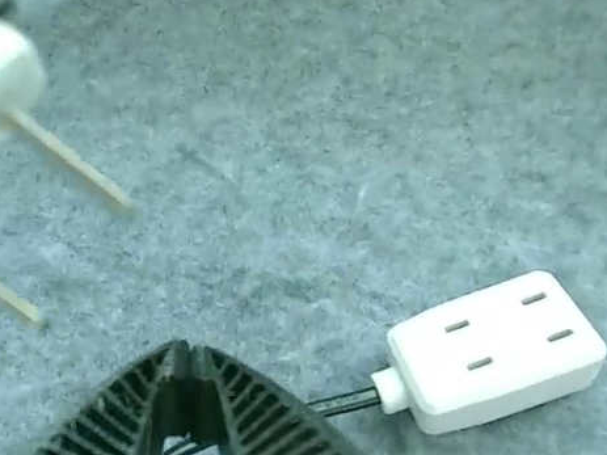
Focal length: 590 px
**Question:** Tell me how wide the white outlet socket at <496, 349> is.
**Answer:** 3.3 centimeters

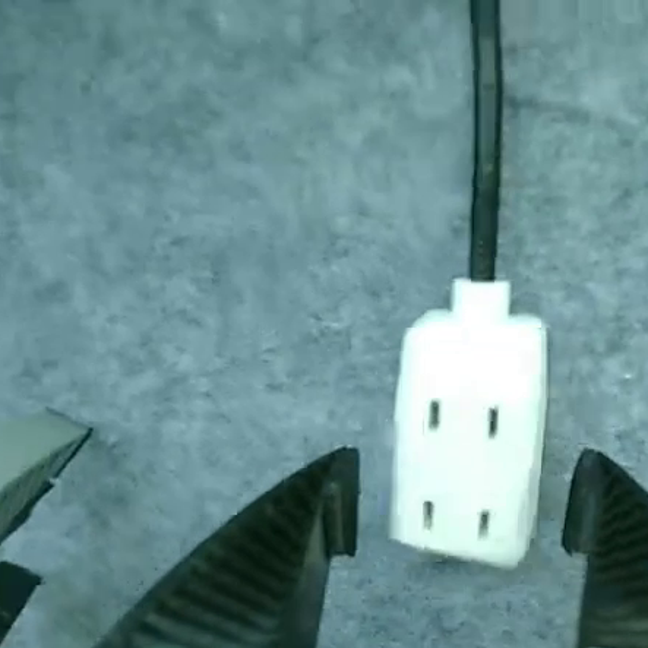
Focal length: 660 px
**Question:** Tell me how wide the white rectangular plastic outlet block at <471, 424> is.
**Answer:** 3.1 centimeters

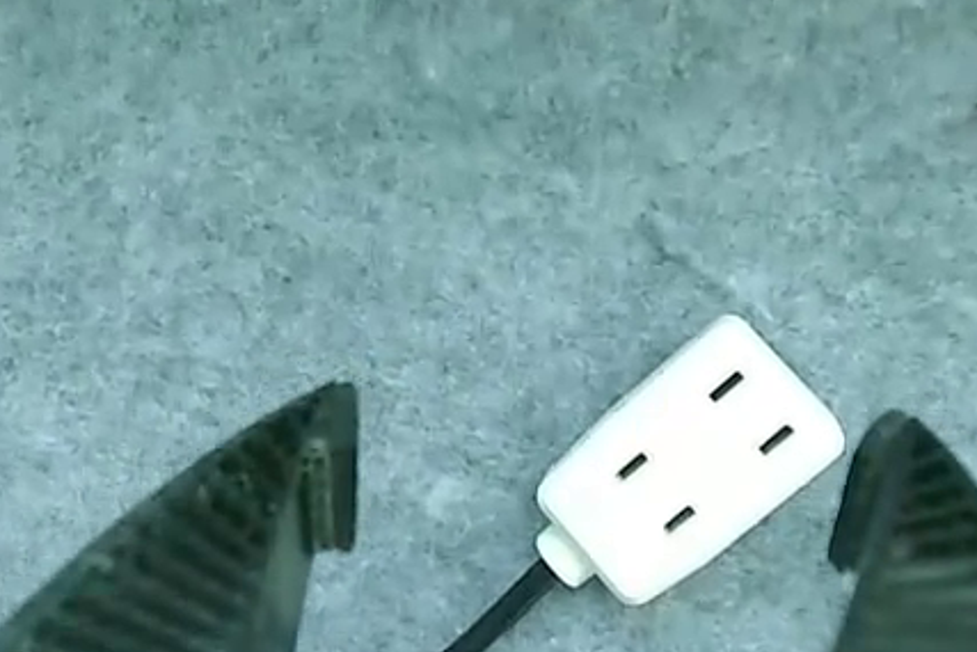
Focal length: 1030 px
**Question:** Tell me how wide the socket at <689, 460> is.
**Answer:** 3.1 centimeters

